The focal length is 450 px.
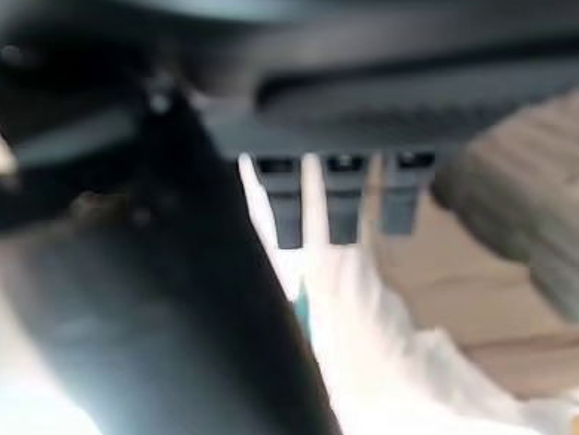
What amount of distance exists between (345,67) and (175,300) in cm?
3.9

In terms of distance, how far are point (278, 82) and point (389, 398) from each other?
72.9 cm

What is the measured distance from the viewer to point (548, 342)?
71.5 cm

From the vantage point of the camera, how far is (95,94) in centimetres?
5.8

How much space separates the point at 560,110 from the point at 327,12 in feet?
4.416

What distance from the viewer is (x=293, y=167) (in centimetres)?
14.0

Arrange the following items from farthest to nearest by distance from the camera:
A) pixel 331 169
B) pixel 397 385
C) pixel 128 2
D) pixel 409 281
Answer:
pixel 409 281 > pixel 397 385 > pixel 331 169 > pixel 128 2

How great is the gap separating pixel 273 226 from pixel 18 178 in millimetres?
110

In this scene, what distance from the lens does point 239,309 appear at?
2.56 inches

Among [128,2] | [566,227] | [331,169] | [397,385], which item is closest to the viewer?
[128,2]

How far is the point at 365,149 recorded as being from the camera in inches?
3.69

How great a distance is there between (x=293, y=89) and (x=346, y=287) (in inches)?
37.13

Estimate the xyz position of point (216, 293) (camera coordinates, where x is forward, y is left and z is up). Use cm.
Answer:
(6.3, 1.0, -1.1)

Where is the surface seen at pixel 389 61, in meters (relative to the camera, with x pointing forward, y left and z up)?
(0.061, -0.014, 0.021)

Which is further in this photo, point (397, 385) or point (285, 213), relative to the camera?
point (397, 385)

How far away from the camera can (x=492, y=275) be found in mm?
929

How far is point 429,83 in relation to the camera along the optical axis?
66mm

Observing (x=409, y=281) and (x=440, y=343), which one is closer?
(x=440, y=343)

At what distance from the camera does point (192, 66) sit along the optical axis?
0.211ft

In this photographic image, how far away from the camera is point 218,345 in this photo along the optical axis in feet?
0.207

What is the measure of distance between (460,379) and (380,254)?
388 millimetres

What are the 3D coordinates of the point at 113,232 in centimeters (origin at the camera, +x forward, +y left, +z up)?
(5.7, 2.1, -0.2)

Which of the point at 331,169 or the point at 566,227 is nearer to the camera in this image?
the point at 331,169
